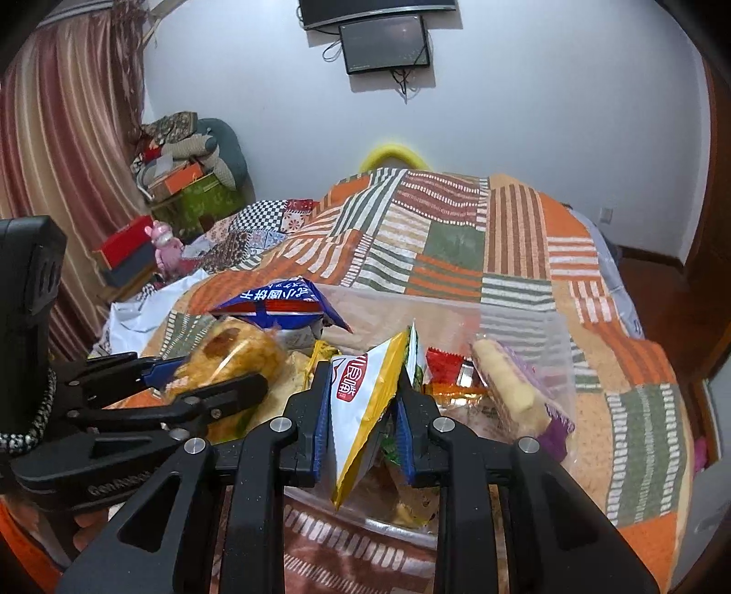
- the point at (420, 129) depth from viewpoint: 45.5 inches
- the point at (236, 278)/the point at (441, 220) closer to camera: The point at (236, 278)
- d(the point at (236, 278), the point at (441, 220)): 14.9 inches
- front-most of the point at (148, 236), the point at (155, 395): The point at (155, 395)
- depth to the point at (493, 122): 40.2 inches
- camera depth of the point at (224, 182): 54.5 inches
